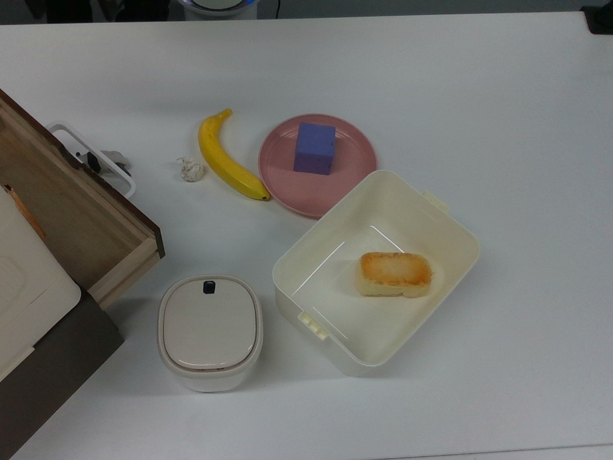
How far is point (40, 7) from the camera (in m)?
0.65
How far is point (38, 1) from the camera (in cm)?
64.5
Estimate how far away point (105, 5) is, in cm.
61.0
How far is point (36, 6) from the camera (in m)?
0.64
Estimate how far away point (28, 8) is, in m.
0.65
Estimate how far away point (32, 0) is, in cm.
63.4
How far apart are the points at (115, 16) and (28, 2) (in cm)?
10.1
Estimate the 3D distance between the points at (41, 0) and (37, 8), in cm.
1.2
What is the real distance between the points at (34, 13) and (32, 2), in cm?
1.2
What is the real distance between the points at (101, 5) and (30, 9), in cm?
9.6
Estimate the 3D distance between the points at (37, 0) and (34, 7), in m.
0.01
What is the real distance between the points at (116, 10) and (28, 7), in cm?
10.4
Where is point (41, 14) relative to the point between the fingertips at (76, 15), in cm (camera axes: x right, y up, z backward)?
-4.2, 0.3, -0.7
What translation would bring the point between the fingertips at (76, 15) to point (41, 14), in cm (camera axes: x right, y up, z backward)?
-4.2, 0.4, -0.9
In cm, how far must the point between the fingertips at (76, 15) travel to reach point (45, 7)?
4.4
